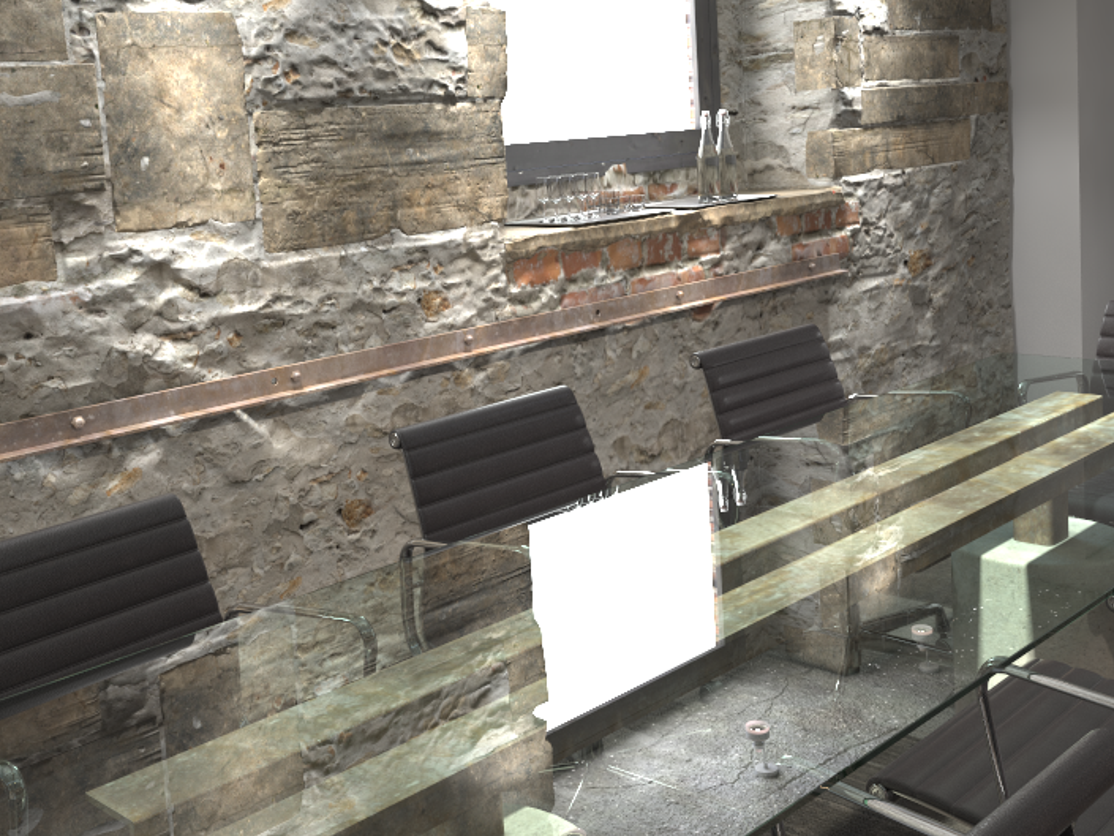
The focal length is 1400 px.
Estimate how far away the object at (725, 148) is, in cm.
460.7
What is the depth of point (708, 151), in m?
4.507
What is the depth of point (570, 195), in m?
4.105
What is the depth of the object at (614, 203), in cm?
431.6
